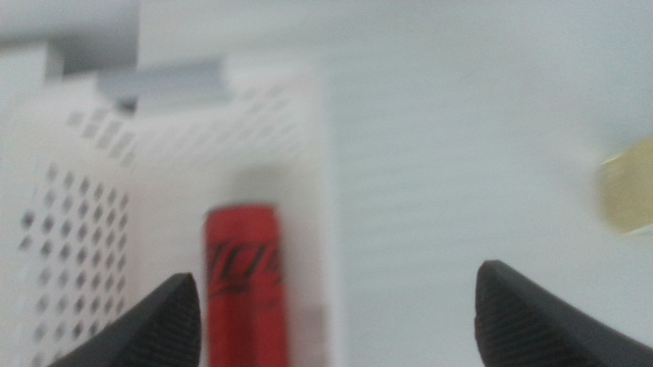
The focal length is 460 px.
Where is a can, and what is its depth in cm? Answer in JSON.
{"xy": [248, 337], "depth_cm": 28.6}
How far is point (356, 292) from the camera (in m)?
0.357
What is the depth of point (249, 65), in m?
0.256
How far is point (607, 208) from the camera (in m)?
0.354
